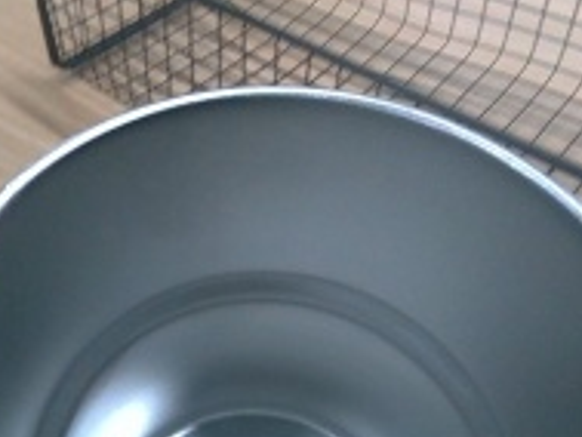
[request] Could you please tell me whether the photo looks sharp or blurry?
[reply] The photo looks rather soft and blurry, with little fine detail.
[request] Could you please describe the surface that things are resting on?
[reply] It is a brown surface that looks like wood grain.
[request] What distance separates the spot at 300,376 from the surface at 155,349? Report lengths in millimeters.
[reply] 25 mm
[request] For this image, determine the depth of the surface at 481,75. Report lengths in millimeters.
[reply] 341 mm
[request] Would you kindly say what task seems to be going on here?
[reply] The task isn't clear from this photo, as it only shows a close view of a round, dark grey object with a wire mesh item behind it.
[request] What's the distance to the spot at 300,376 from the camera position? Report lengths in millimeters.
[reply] 113 mm
